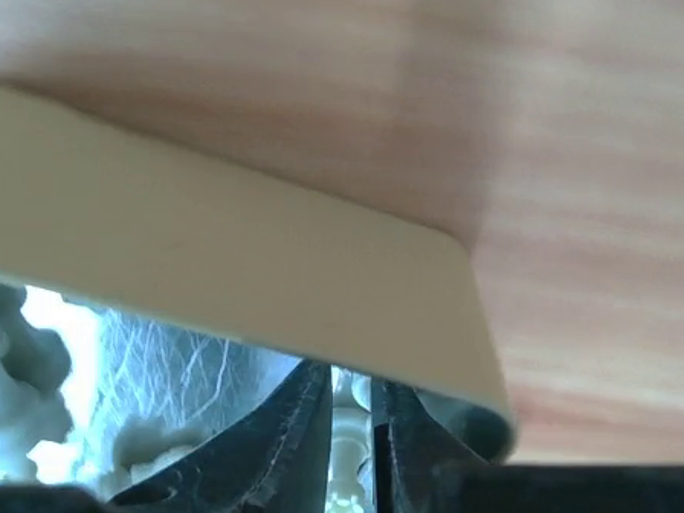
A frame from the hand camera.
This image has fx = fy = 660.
- farther one between the spot at pixel (663, 217) and the spot at pixel (474, 351): the spot at pixel (663, 217)
- 3D distance between the spot at pixel (474, 351) and the spot at pixel (634, 174): 0.055 metres
- closest between the spot at pixel (255, 60) and the spot at pixel (620, 353): the spot at pixel (255, 60)
